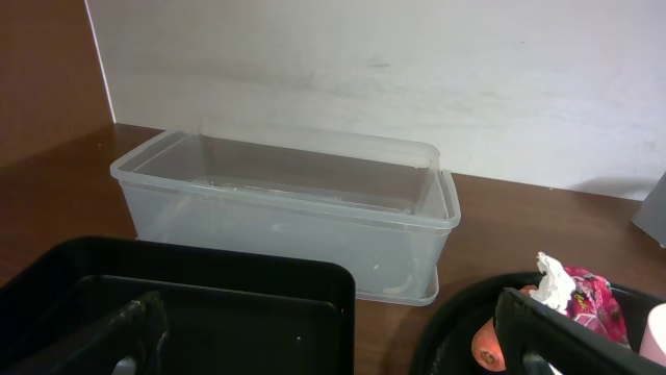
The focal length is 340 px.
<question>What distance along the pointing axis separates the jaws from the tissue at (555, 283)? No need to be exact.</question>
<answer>161 mm</answer>
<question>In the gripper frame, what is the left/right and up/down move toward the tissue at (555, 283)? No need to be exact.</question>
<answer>198 mm right, 136 mm down</answer>
